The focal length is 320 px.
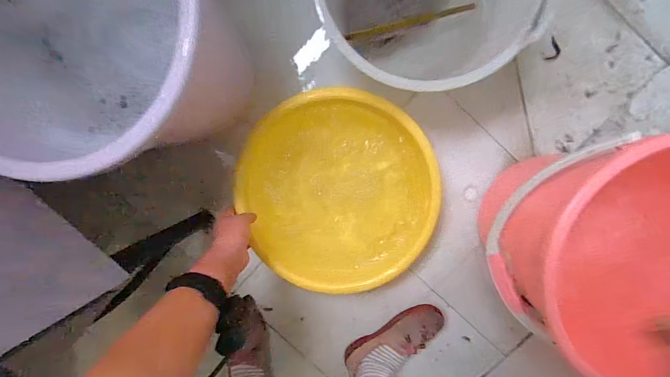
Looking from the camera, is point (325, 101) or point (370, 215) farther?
point (370, 215)

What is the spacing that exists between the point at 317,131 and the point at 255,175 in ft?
0.44

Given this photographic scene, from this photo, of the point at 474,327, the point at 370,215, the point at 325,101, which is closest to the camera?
the point at 325,101

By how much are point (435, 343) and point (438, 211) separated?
317 mm

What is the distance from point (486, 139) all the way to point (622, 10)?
31.1 cm

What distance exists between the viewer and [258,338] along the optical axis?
0.67 m

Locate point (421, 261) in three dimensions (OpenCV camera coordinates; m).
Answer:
(0.175, 0.148, 0.645)

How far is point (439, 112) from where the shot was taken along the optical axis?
63.4 centimetres

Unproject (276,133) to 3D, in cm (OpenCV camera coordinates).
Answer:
(-10.0, -9.3, 53.8)

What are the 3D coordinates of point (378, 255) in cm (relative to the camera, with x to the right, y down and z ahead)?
(8.0, 12.4, 58.1)

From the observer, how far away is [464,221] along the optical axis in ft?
2.18

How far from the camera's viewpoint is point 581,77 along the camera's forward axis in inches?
23.32

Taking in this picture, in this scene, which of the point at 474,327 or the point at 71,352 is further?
the point at 474,327

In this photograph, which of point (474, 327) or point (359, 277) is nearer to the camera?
point (359, 277)

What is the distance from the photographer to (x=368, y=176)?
57.9 centimetres

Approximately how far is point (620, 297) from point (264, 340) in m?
0.67

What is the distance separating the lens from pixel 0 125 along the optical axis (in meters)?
0.36

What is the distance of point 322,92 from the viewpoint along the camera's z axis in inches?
20.55

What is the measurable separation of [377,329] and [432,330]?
122 mm

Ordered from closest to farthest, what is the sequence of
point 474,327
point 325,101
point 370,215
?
point 325,101
point 370,215
point 474,327

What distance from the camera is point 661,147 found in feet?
1.00

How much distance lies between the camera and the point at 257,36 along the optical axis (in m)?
0.58

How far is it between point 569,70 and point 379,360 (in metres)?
0.65
